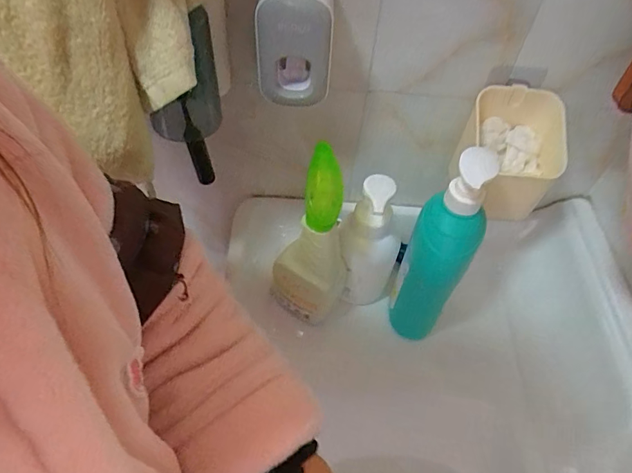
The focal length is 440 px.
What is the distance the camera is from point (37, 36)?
1.000 feet

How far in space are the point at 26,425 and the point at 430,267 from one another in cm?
39.9

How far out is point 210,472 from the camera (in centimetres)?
26.3

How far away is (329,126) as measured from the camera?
561mm

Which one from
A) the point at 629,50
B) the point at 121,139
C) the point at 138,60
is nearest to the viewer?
the point at 138,60

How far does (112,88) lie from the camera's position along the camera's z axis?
0.334 metres

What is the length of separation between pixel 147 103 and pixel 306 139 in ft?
0.811

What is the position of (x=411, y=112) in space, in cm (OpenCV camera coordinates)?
(11.6, -15.0, 53.8)

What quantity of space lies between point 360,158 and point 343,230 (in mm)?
127

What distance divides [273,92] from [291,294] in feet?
0.804

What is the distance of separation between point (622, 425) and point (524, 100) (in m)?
0.369

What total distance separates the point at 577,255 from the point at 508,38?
296mm

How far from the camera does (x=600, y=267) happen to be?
21.93 inches

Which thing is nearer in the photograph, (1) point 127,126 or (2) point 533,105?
(1) point 127,126

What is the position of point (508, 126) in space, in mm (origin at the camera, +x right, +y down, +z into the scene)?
(222, -127, 513)

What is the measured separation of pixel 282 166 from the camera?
62.0 cm

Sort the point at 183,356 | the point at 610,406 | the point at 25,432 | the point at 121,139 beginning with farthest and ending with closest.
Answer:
the point at 610,406 → the point at 121,139 → the point at 183,356 → the point at 25,432

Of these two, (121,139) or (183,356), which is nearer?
(183,356)

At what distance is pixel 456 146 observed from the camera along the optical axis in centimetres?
55.9

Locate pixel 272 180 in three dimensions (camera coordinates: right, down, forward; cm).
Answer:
(-6.2, -8.1, 64.0)

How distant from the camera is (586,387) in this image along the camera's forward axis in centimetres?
51.4

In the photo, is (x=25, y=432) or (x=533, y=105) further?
(x=533, y=105)

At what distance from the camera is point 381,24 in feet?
1.842
